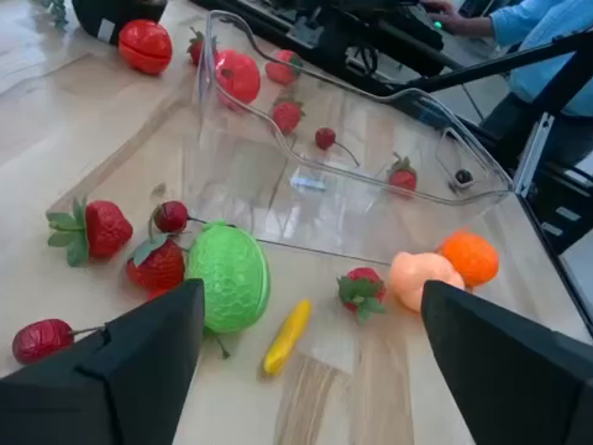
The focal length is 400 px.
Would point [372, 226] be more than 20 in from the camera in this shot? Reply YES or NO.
NO.
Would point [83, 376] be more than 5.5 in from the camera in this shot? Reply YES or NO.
NO.
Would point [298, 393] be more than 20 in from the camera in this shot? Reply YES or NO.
NO.
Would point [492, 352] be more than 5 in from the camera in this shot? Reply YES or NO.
NO.
